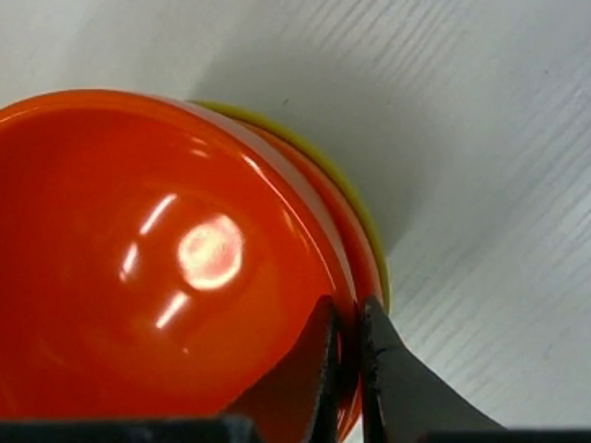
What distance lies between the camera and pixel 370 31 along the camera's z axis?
0.209 meters

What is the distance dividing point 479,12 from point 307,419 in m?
0.159

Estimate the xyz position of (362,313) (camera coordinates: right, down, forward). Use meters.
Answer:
(0.014, 0.020, 0.135)

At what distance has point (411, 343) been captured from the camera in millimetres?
239

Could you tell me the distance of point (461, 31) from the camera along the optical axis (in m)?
0.201

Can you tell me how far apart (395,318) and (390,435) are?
166 mm

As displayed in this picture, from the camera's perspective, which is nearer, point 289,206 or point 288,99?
point 289,206

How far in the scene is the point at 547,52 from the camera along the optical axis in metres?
0.196

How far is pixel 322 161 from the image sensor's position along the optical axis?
0.732 feet

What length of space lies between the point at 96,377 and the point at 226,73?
4.29 inches

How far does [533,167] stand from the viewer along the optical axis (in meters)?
0.208

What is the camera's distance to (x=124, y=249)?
19.6cm

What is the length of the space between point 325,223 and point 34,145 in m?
0.079

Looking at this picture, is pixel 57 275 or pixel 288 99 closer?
pixel 57 275

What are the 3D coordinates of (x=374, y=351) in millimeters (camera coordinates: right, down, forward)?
(14, 22, 110)

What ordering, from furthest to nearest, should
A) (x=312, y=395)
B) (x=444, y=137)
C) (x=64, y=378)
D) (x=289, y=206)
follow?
(x=444, y=137), (x=64, y=378), (x=289, y=206), (x=312, y=395)

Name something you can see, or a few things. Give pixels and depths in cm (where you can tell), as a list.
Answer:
- yellow bowl (374, 242)
- orange-red bowl (117, 255): 19.6 cm

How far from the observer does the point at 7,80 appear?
0.827 feet
